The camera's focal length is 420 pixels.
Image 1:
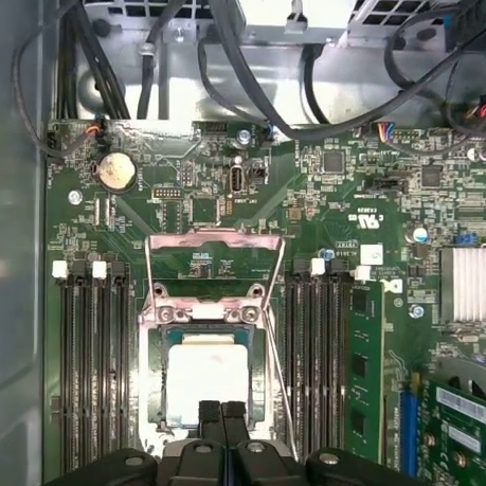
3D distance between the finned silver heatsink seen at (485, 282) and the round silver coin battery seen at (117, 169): 8.5 inches
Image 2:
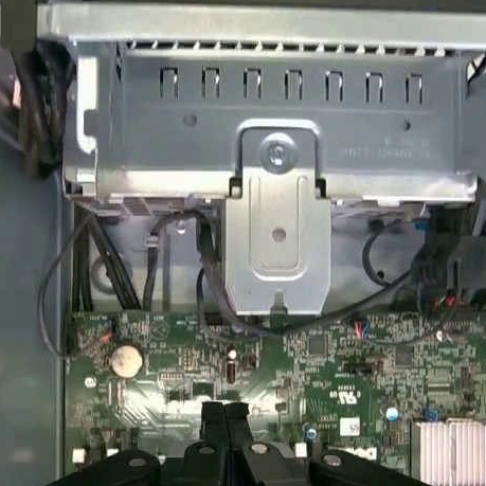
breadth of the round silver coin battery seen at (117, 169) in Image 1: 0.8 inches
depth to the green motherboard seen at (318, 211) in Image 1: 9.4 inches
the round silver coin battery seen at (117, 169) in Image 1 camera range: 9.0 inches
